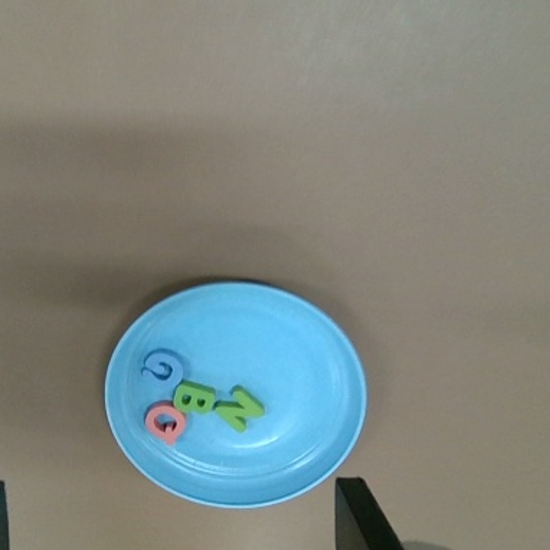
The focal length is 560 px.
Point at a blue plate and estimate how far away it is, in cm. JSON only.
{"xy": [259, 352], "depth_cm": 42.7}
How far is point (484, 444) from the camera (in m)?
0.448
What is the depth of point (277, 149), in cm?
37.7
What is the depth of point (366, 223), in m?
0.391
